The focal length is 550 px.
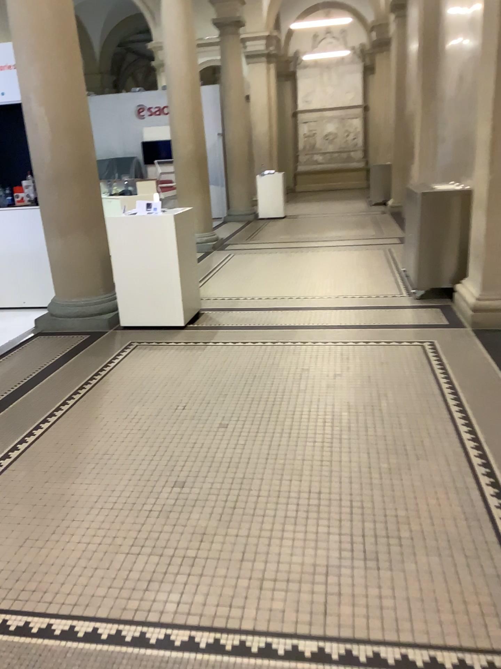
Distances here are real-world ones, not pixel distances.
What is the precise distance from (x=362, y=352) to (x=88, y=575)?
103 inches

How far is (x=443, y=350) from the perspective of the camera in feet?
13.2

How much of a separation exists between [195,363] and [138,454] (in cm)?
131

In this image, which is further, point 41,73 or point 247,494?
point 41,73

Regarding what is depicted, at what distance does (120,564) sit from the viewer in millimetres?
2057

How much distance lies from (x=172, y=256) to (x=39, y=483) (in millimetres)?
2552

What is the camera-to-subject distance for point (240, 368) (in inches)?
154

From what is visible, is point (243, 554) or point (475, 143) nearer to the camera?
point (243, 554)

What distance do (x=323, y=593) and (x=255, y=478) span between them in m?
0.77

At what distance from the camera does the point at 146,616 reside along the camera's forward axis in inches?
71.1

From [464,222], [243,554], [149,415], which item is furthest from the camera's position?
[464,222]

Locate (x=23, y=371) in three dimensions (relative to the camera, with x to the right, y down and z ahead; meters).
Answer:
(-1.69, 0.33, 4.13)

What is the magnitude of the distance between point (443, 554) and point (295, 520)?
57 centimetres

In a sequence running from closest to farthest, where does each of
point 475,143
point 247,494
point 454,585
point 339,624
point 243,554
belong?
point 339,624 → point 454,585 → point 243,554 → point 247,494 → point 475,143

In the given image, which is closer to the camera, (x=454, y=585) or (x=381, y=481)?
(x=454, y=585)

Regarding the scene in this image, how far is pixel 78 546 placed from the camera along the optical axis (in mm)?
2172

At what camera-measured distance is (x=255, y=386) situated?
3.60 m

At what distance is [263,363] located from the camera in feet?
13.1

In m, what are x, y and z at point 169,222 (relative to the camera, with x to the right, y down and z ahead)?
(-0.68, -0.89, 4.70)

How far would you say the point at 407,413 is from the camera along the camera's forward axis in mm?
3102

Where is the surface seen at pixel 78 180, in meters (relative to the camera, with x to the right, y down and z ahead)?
(-1.49, -1.28, 4.82)

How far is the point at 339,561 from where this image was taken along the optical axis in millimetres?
1999

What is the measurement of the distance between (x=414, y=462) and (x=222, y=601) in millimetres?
1184
